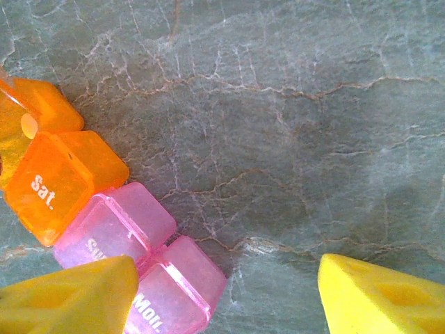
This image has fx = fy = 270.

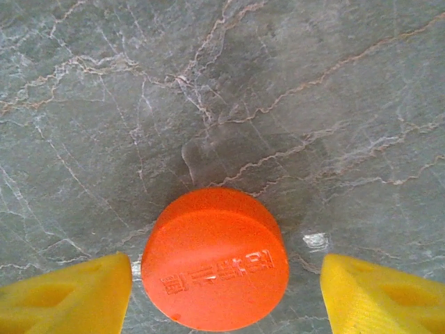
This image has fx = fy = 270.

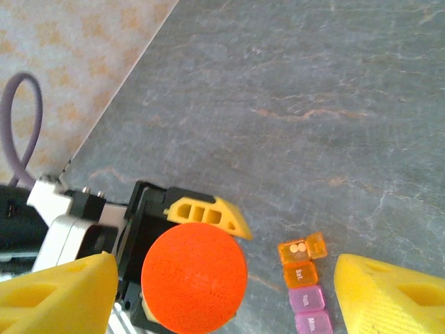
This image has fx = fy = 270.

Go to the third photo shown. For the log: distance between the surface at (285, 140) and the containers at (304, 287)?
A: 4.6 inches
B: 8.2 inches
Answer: B
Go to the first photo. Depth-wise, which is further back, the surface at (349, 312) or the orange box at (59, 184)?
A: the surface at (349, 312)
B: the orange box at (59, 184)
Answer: B
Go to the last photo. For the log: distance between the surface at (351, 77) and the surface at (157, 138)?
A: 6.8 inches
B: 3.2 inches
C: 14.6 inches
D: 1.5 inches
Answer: C
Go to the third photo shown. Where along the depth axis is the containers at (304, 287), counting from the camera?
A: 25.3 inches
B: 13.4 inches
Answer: B
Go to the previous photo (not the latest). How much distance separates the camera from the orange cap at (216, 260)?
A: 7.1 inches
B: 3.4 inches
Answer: B
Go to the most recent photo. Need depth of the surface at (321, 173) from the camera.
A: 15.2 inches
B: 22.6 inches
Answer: A
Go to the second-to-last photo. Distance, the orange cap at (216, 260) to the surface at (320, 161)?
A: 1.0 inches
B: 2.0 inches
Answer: B
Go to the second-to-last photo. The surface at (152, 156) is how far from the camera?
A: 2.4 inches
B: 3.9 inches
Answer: B
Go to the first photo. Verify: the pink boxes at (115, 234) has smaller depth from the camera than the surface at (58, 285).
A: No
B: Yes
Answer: A
